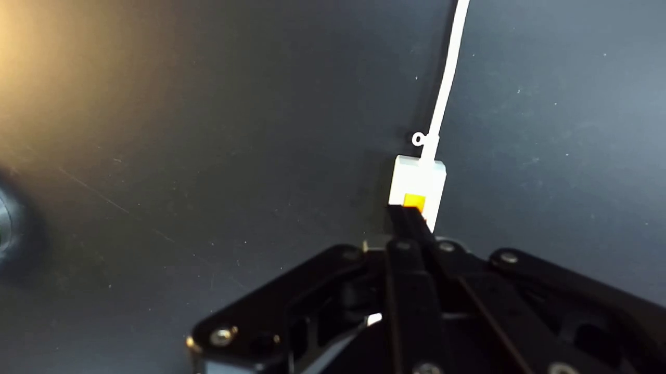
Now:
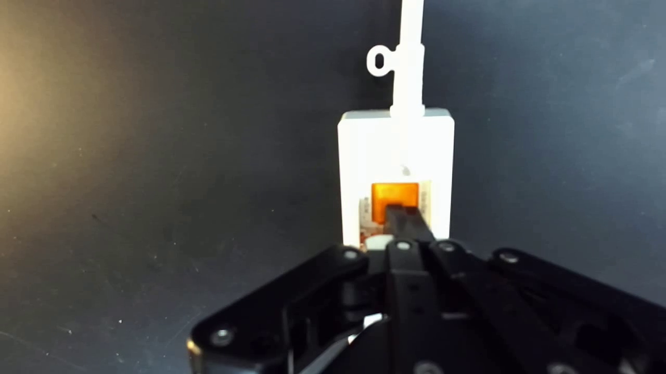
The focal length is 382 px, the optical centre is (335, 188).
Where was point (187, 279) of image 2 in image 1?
[291, 224]
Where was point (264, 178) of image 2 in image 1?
[347, 179]
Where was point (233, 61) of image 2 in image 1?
[345, 121]
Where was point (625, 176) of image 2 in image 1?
[522, 206]
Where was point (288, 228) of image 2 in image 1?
[354, 205]
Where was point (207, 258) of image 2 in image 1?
[306, 215]
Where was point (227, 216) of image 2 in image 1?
[322, 195]
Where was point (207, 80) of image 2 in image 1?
[330, 127]
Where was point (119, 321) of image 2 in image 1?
[245, 242]
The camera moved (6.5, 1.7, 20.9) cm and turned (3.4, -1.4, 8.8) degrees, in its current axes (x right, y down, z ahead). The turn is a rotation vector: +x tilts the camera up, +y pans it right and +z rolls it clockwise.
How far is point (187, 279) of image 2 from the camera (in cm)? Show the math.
Match in image 1: (291, 224)
Lens distortion: small
Corrected for the turn = (291, 224) rotated by (-3.4, 1.4, -8.8) degrees = (308, 252)
Shift in x = 308 - 187 = 121 px
Pixels from centre = 308 - 335 = -27 px
Depth = (focal length · move right - pixels from centre · move ahead) / shift = (382 · 6.5 - (-27) · 20.9) / 121 = (2483 - (-564.3)) / 121 = 3047.3 / 121 = 25.2 cm
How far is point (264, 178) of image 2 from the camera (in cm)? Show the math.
Match in image 1: (347, 179)
Lens distortion: small
Corrected for the turn = (347, 179) rotated by (-3.4, 1.4, -8.8) degrees = (357, 199)
Shift in x = 357 - 264 = 93 px
Pixels from centre = 357 - 335 = 22 px
Depth = (focal length · move right - pixels from centre · move ahead) / shift = (382 · 6.5 - 22 · 20.9) / 93 = (2483 - 459.8) / 93 = 2023.2 / 93 = 21.8 cm
